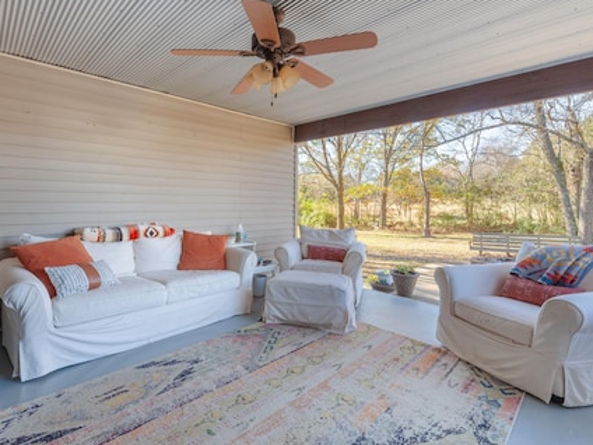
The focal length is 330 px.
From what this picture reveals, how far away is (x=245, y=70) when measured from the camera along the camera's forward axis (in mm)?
3212

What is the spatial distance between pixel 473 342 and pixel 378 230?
503cm

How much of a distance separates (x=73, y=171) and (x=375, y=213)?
5.94 meters

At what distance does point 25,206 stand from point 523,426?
4052 millimetres

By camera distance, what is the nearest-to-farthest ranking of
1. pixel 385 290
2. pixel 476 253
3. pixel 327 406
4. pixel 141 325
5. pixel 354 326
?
pixel 327 406 < pixel 141 325 < pixel 354 326 < pixel 385 290 < pixel 476 253

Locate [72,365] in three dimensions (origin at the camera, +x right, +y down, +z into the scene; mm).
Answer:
(-1647, 1041, 2307)

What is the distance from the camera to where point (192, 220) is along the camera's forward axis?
13.8 feet

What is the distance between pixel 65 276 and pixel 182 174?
6.59ft

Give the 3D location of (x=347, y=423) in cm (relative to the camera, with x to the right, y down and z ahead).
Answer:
(26, 108, 187)

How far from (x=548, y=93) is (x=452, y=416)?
9.93ft

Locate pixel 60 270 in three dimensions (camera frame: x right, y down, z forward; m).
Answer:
(-1.80, 0.36, 2.37)

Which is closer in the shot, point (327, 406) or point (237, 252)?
point (327, 406)

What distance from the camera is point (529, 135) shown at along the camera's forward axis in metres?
5.71

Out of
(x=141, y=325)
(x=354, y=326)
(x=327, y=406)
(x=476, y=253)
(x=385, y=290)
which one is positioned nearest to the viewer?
(x=327, y=406)

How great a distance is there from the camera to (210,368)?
2356 millimetres

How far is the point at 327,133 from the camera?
16.5 feet

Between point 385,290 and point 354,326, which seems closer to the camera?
point 354,326

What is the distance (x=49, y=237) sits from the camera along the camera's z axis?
9.96 ft

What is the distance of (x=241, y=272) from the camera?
3.45 m

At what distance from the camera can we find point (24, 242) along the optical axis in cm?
269

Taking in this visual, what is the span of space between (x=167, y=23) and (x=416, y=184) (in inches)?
230

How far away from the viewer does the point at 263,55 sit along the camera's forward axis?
7.18 ft
